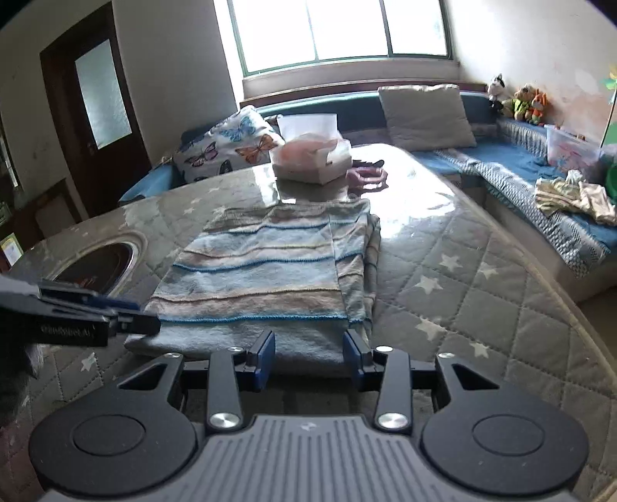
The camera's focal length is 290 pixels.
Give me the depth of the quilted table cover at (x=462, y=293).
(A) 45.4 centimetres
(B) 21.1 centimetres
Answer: B
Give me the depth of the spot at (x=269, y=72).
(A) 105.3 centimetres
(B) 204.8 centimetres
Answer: B
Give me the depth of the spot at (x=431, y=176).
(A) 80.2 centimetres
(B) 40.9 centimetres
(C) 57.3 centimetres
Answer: B
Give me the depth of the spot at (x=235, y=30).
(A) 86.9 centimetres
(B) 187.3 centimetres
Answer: B
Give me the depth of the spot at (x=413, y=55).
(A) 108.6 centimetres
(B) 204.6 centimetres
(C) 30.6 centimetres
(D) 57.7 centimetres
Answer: B
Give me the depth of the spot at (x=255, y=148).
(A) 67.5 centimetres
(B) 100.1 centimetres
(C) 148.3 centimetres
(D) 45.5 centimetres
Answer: C
